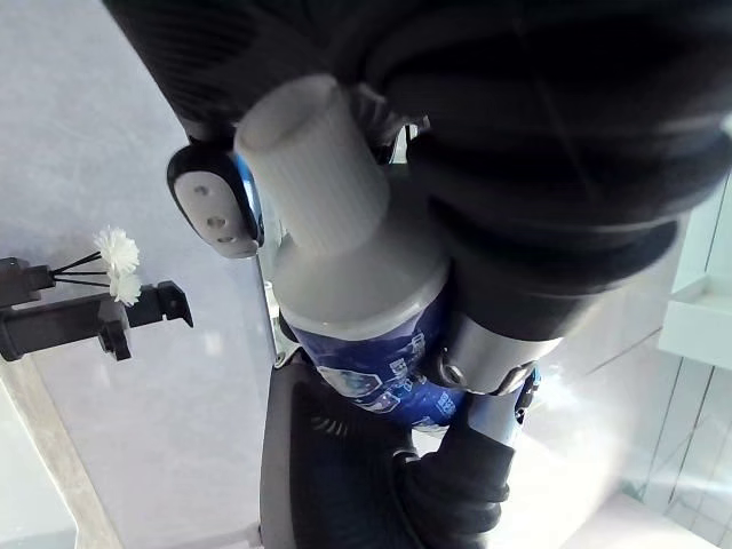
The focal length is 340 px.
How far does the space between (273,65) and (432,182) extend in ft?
0.113

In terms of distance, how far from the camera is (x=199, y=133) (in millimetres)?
85

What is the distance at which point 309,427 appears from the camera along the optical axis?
12.7cm

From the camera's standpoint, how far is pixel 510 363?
8.8 cm

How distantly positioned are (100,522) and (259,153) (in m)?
0.627

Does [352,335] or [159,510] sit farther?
[159,510]

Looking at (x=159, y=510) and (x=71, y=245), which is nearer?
(x=71, y=245)

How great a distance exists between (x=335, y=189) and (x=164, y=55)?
0.122ft

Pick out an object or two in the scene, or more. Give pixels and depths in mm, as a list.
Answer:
- white ribbed cap (315, 172): 70 mm

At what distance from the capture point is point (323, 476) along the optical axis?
11.9cm

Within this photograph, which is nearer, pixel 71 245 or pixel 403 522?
pixel 403 522

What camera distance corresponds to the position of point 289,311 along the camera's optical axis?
0.280 ft

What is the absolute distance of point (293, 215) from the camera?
0.077 m

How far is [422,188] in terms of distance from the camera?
67 mm

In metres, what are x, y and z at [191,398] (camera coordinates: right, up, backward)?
(-0.276, -0.171, -0.520)

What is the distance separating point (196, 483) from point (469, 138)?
2.221 ft

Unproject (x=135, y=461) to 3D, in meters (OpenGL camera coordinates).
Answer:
(-0.343, -0.253, -0.493)

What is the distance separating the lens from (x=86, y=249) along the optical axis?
1.332 feet
